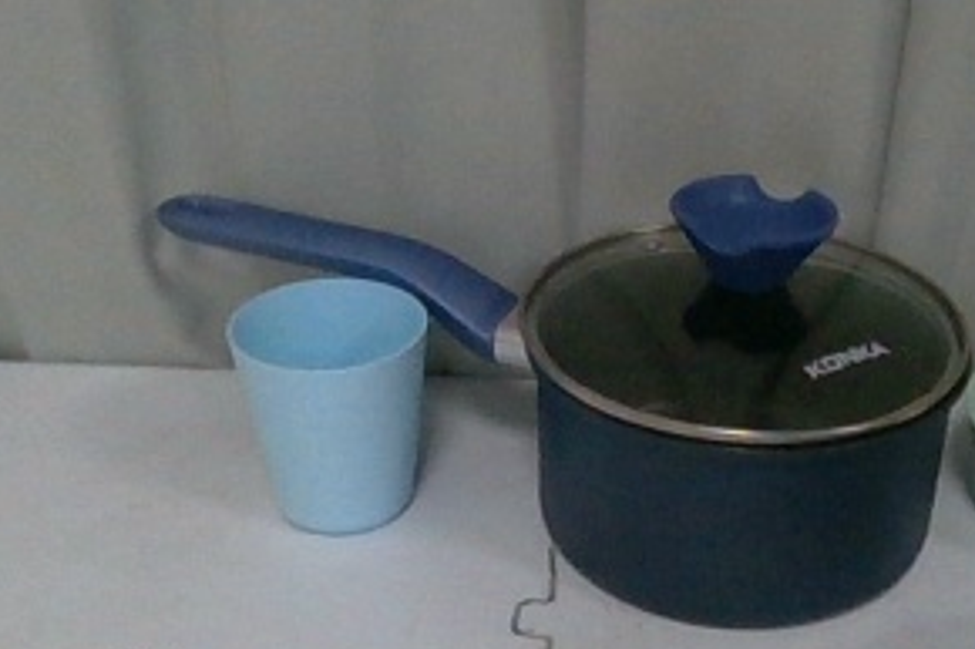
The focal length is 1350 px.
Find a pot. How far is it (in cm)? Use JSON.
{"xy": [832, 354], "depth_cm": 48.4}
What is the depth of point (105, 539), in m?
0.541
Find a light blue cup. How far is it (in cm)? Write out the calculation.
Position in the image: (324, 465)
Edge pixels: (326, 280), (326, 532)
Size in pixels = 532 - 280 = 252 px
Physical size ≈ 10.3 cm
Distance = focal length × physical size / size in pixels = 1350 × 10.3 / 252 = 55.2 cm
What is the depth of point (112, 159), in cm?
57.1
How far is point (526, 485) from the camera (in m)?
0.578
